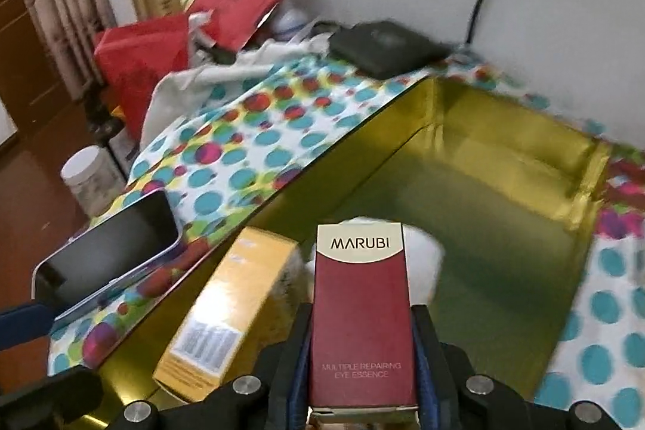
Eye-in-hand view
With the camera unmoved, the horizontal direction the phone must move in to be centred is right.
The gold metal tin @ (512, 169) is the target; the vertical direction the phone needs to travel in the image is up.
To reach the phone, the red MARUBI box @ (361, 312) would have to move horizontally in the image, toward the left.
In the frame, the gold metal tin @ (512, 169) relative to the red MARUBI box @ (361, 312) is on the right.
